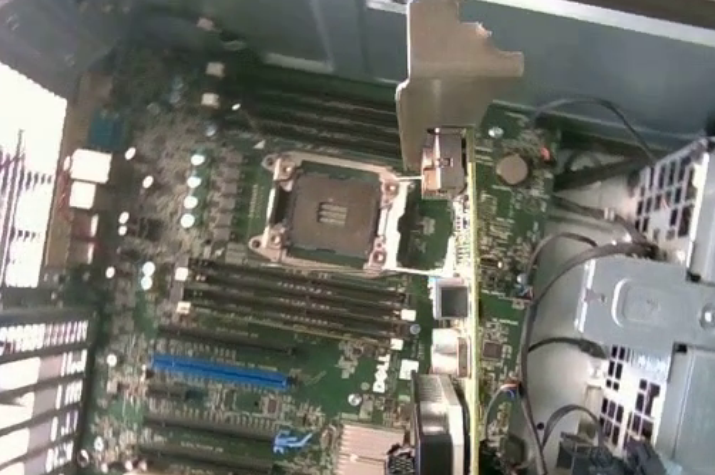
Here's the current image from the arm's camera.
- Considering the gripper fingers open to 13 centimeters, is the CPU socket narrow enough to fit between them?
- yes
- Could you work out how the CPU socket at (335, 209) must move to reach the motherboard at (281, 273), in terms of the camera's left/right, up/down and forward/back?
- left 3.6 centimeters, down 4.3 centimeters and back 0.1 centimeters
